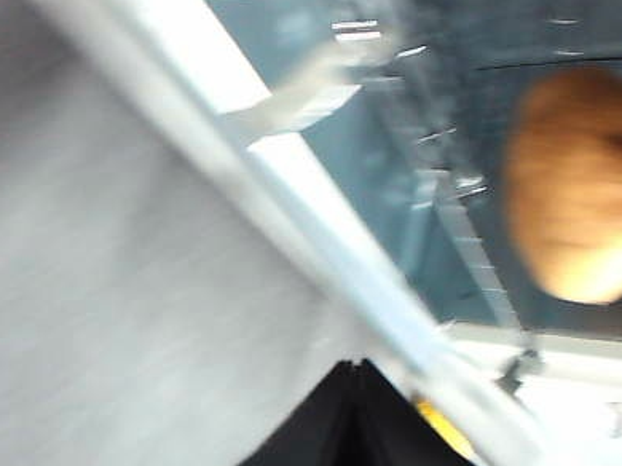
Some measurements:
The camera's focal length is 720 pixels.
how far do I still have to push forward to be even with the potato @ [584, 184]
a: 10.0 inches b: 18.0 inches c: 5.5 inches
c
aligned with the potato @ [584, 184] within 1.8 inches?
a: Yes b: No
b
